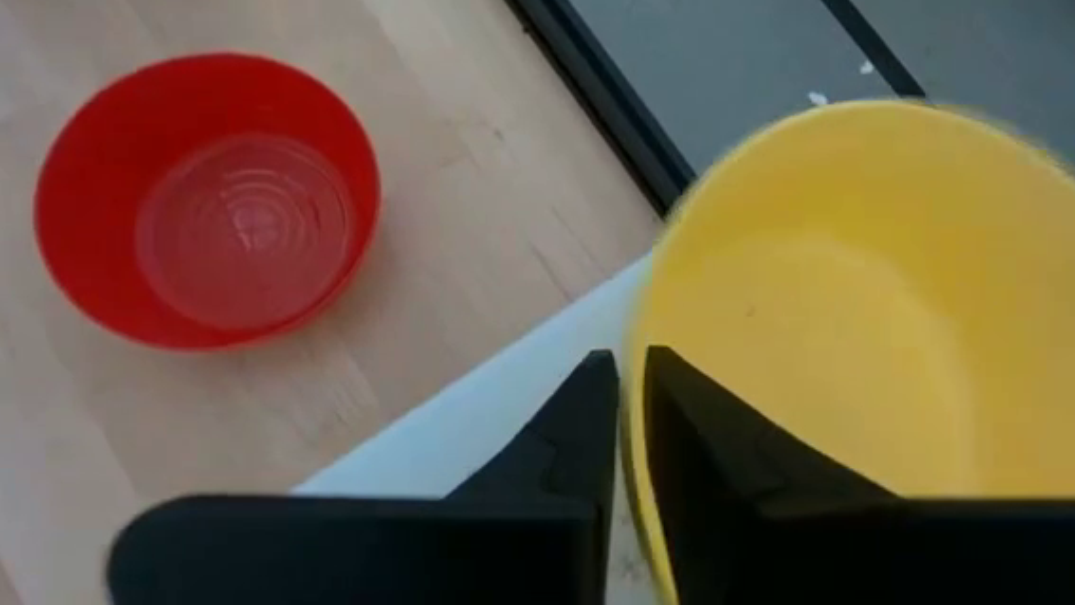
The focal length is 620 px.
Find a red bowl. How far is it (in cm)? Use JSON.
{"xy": [209, 190], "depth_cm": 26.9}
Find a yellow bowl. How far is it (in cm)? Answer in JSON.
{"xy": [905, 285], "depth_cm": 14.6}
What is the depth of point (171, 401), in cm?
24.7
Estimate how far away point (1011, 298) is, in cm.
13.6
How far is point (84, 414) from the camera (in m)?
0.240
